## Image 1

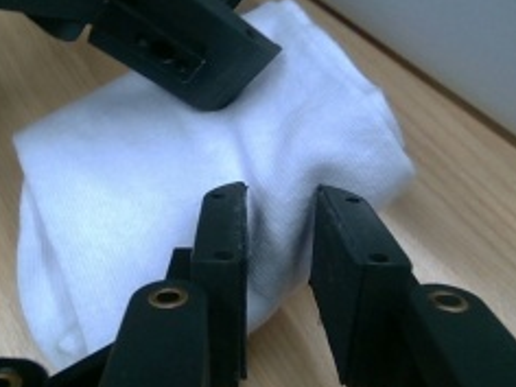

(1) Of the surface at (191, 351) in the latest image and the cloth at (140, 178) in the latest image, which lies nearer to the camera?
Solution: surface at (191, 351) in the latest image
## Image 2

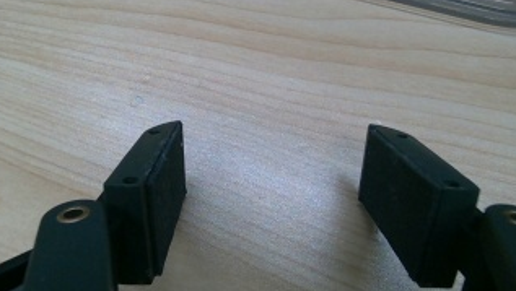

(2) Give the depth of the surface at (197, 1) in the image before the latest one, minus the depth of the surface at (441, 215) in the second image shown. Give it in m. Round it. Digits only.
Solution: 0.05
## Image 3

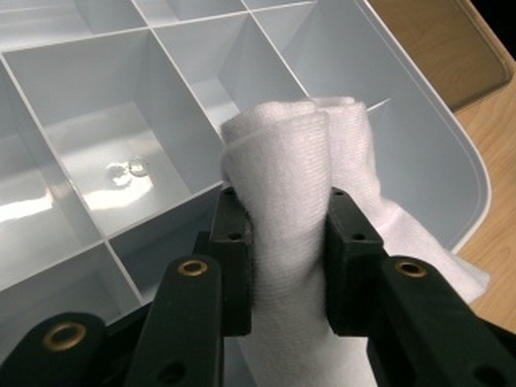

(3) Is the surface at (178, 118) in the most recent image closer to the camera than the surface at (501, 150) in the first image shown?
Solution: Nope.
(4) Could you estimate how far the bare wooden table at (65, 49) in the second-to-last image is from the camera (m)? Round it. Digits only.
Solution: 0.14
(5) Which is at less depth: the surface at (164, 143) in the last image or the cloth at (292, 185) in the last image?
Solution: cloth at (292, 185) in the last image
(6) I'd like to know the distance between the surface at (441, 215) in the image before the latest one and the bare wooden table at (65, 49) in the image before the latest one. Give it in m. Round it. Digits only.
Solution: 0.14
